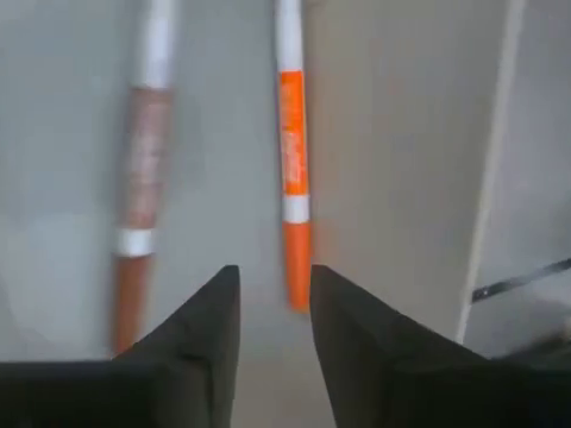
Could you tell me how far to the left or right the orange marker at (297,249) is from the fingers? right by 1.5 cm
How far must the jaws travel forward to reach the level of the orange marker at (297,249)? 5.9 cm
